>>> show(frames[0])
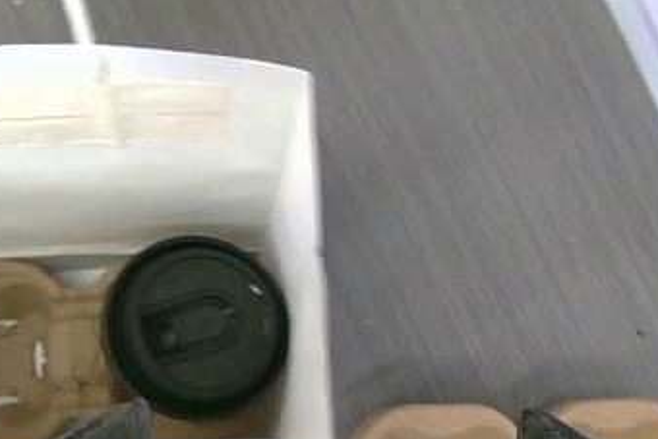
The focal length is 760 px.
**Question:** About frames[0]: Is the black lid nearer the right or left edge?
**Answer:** Left

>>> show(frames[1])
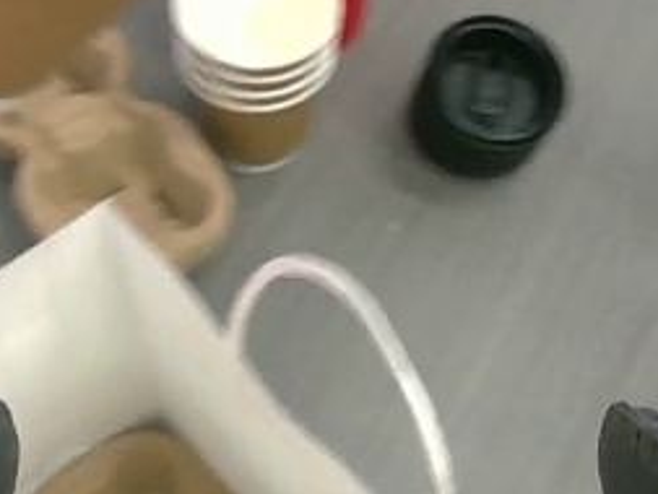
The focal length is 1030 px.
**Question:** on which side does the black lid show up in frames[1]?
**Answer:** Right

